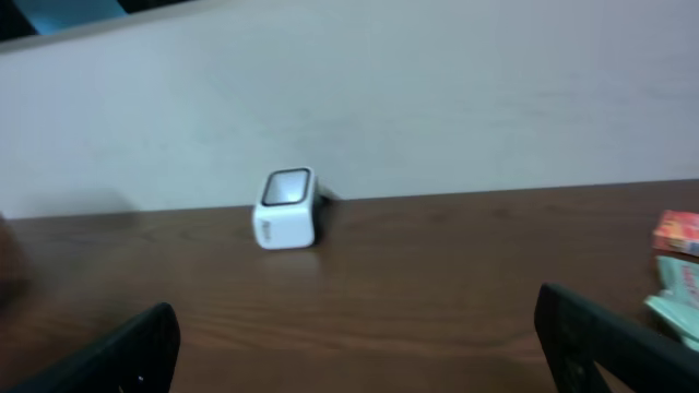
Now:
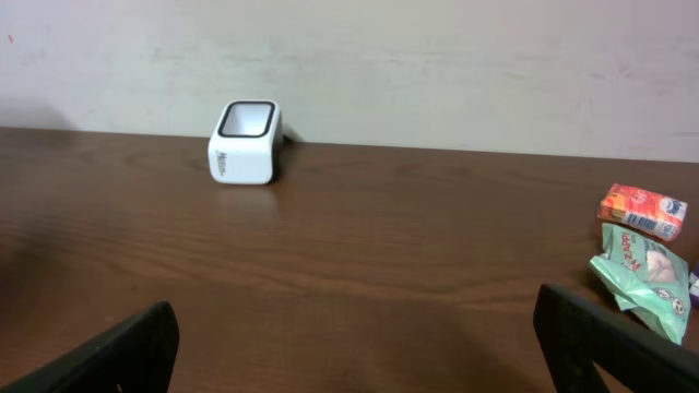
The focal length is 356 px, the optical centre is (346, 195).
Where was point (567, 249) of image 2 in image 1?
[623, 287]
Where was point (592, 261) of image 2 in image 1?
[649, 302]
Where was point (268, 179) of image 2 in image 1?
[310, 242]
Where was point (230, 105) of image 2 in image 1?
[270, 175]
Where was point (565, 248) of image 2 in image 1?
[620, 286]
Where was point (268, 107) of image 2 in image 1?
[304, 173]
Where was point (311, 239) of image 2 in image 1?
[355, 298]
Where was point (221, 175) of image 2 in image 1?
[266, 242]
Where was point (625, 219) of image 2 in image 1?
[687, 249]
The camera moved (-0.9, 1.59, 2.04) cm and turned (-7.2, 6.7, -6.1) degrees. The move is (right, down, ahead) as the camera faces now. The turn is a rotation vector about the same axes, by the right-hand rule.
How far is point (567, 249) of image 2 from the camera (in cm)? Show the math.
Match in image 1: (623, 287)
Lens distortion: small
Without the rotation = (623, 287) rotated by (7.2, -6.7, 6.1) degrees = (548, 259)
Disparity in x = 548 - 567 = -19 px
Pixels from centre = 548 - 346 = 202 px
Depth = (focal length * move right - pixels from centre * move ahead) / disparity = (356 * (-0.9) - 202 * 2.04) / (-19) = (-320.4 - 412.08) / (-19) = -732.48 / (-19) = 38.6 cm
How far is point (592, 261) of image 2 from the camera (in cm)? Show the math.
Match in image 1: (649, 302)
Lens distortion: small
Without the rotation = (649, 302) rotated by (7.2, -6.7, 6.1) degrees = (566, 274)
Disparity in x = 566 - 592 = -26 px
Pixels from centre = 566 - 346 = 220 px
Depth = (focal length * move right - pixels from centre * move ahead) / disparity = (356 * (-0.9) - 220 * 2.04) / (-26) = (-320.4 - 448.8) / (-26) = -769.2 / (-26) = 29.6 cm
